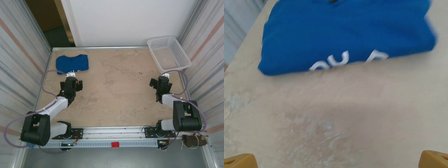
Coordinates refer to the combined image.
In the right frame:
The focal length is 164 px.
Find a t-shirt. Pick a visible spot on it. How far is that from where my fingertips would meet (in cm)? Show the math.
Where the fingertips would meet: pixel (336, 159), depth ≈ 9.4 cm
T-shirt: pixel (345, 35), depth ≈ 23.6 cm
Forward = object depth - fingertip depth = 23.6 - 9.4 = 14.2 cm
Right of the fingertips ≈ 1.4 cm
Down from the fingertips ≈ -12.7 cm
Distance = sqrt(forward^2 + right^2 + down^2) = sqrt(14.2^2 + 1.4^2 + (-12.7)^2) = 19.1 cm
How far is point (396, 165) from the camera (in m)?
0.170
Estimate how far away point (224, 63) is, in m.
0.365
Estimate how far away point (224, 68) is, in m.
0.366
